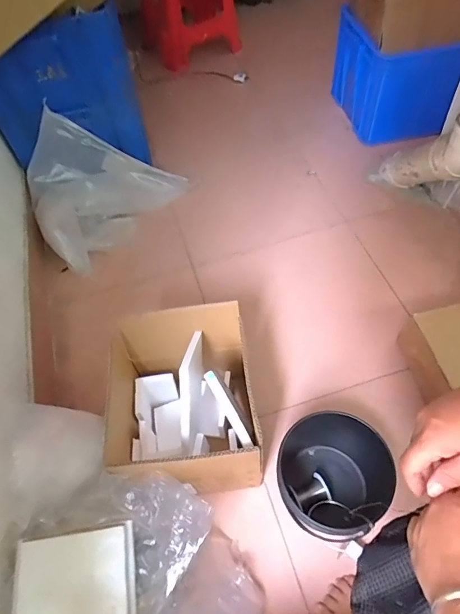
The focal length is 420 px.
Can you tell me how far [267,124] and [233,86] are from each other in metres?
0.285

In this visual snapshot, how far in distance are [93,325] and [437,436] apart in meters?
0.838

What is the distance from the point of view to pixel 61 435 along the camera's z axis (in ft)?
2.316

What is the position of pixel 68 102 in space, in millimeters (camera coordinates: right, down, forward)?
(-439, -555, 1127)

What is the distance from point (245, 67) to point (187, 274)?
92.3 centimetres

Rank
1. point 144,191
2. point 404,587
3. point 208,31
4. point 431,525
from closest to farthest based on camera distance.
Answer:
point 431,525
point 404,587
point 144,191
point 208,31

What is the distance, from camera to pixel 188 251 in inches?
49.91

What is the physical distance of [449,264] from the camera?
3.685 ft

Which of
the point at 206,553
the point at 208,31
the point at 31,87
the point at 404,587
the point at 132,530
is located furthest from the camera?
the point at 208,31

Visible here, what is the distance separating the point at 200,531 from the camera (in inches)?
24.49

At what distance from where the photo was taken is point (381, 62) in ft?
3.637

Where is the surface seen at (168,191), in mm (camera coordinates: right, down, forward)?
(-193, -363, 1308)

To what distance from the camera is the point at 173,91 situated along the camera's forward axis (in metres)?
1.509

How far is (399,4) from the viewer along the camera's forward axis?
105.7 cm

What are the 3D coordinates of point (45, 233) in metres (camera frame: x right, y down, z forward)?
(-0.537, -0.213, 1.207)

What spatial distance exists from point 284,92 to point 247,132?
18.2 centimetres

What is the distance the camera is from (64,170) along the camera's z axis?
1239 millimetres

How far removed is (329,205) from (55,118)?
821 millimetres

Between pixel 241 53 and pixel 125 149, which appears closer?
pixel 125 149

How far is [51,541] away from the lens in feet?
2.025

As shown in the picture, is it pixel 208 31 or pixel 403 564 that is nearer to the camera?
pixel 403 564

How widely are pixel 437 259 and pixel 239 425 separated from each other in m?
0.778

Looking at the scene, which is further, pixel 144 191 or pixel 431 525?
pixel 144 191
